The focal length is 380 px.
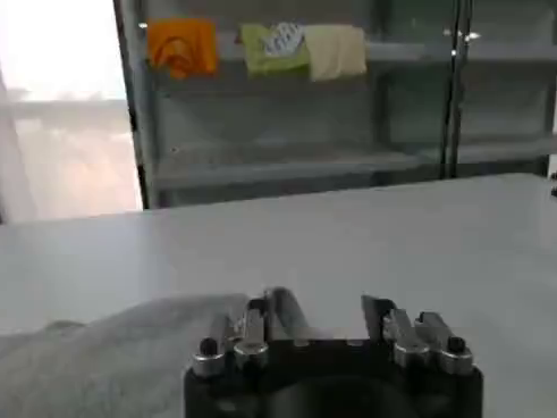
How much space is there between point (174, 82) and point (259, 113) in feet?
1.093

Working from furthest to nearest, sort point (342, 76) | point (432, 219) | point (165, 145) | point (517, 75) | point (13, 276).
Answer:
point (517, 75) > point (165, 145) > point (342, 76) > point (432, 219) > point (13, 276)

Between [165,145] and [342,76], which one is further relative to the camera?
[165,145]

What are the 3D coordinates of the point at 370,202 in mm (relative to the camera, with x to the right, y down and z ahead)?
(153, -10, 612)

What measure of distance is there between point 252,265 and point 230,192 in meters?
1.140

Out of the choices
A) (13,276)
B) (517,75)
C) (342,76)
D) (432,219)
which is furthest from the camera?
(517,75)

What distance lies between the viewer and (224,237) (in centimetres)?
49.0

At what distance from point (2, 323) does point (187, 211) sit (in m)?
0.306

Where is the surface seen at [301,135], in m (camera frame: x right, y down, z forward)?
(0.098, -0.305, 1.566)

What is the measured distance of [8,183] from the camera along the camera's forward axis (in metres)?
1.596

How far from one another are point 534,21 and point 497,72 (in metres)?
0.290

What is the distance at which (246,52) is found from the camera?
1.077m

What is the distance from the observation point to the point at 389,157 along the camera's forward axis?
4.353 feet

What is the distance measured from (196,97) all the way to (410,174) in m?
0.861

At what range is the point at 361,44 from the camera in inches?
45.34

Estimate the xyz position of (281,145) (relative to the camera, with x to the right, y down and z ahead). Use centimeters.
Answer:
(1.6, -25.0, 150.0)

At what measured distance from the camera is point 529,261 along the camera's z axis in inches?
15.38

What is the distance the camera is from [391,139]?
1.526m

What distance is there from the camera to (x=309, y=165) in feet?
4.037

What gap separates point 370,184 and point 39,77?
1412 mm

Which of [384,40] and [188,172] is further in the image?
[384,40]

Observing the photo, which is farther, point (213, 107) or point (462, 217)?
point (213, 107)

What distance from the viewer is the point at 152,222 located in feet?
1.836
